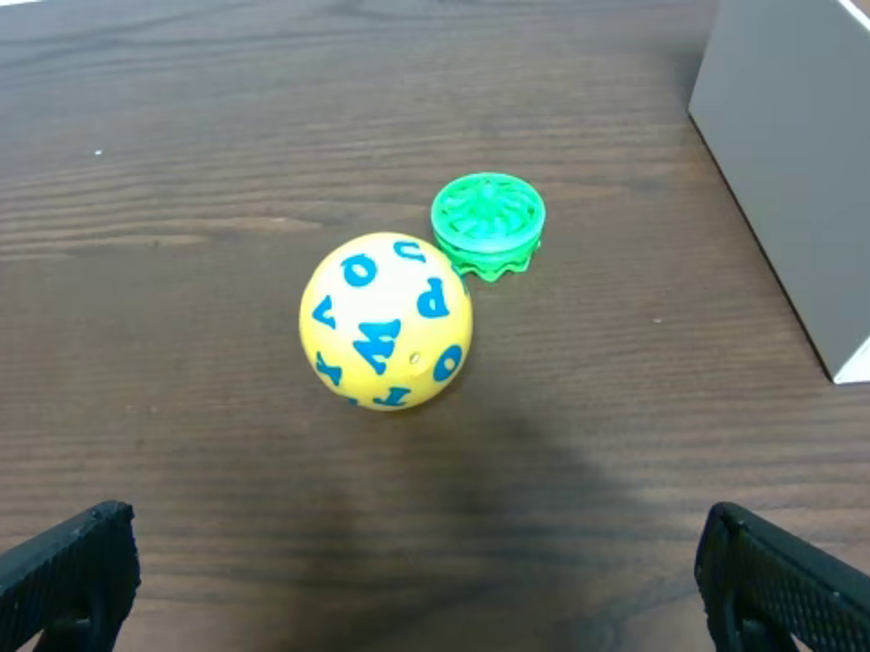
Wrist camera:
**Question:** Give the horizontal offset in the image from the fingertips to the green disc toy at (486, 221). Answer in cm. Answer in a sentence.
**Answer:** The side-to-side move that centers the gripper on the green disc toy at (486, 221) is 3.5 cm to the right.

**Question:** Looking at this photo, what's the depth of the green disc toy at (486, 221) in cm? Answer in a sentence.
**Answer:** Judging by eye, the green disc toy at (486, 221) is 26.6 cm from the camera.

